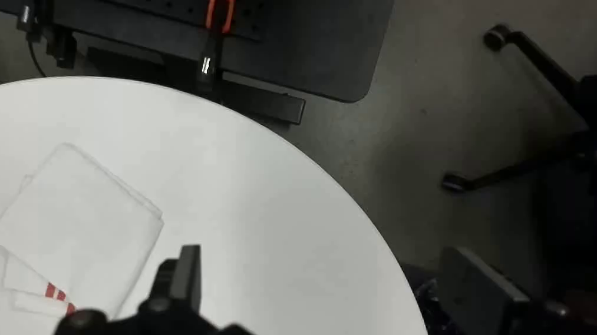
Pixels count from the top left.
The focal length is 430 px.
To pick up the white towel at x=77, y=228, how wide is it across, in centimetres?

18.0 cm

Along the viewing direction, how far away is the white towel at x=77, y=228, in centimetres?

53.8 cm

